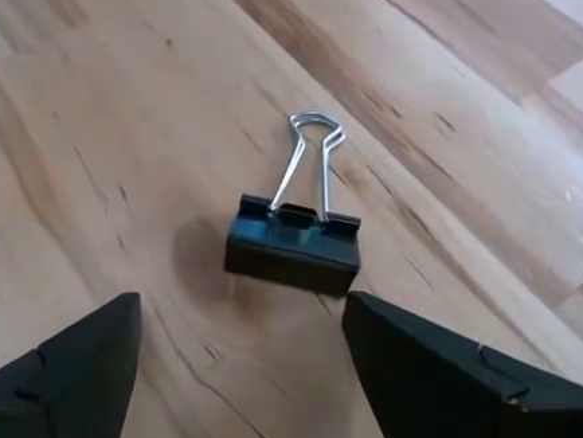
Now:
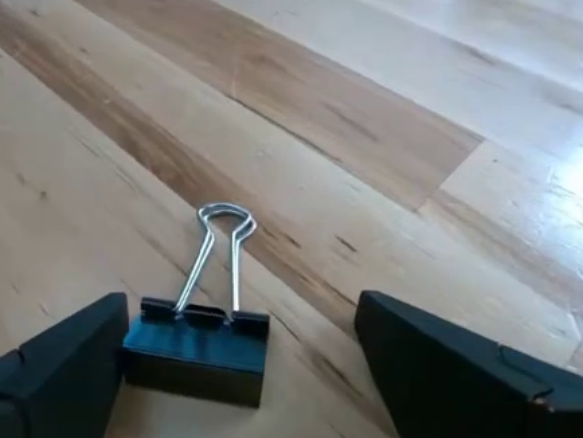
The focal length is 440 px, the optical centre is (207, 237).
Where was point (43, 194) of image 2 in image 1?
[169, 41]
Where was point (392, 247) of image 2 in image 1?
[488, 130]
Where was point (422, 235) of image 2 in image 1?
[519, 123]
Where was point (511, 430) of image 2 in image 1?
on the gripper
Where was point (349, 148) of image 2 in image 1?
[463, 35]
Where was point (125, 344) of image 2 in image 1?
on the gripper
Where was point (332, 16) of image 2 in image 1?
out of view
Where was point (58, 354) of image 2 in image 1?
on the gripper
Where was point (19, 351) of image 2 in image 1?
on the gripper
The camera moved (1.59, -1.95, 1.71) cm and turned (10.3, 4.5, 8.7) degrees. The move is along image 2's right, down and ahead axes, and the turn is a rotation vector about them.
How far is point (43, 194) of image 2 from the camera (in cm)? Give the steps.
In image 1: (169, 41)
Lens distortion: small
Corrected for the turn = (169, 41) rotated by (-10.3, -4.5, -8.7) degrees = (115, 138)
Parallax in x = 115 - 43 = 72 px
Pixels from centre = 115 - 207 = -92 px
Depth = (focal length * move right - pixels from centre * move ahead) / parallax = (440 * 1.59 - (-92) * 1.71) / 72 = (699.6 - (-157.32)) / 72 = 856.92 / 72 = 11.9 cm
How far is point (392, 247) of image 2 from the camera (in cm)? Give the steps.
In image 1: (488, 130)
Lens distortion: small
Corrected for the turn = (488, 130) rotated by (-10.3, -4.5, -8.7) degrees = (421, 178)
Parallax in y = 178 - 247 = -69 px
Pixels from centre = 178 - 237 = -59 px
Depth = (focal length * move down - pixels from centre * move ahead) / parallax = (440 * (-1.95) - (-59) * 1.71) / (-69) = (-858 - (-100.89)) / (-69) = -757.11 / (-69) = 11.0 cm
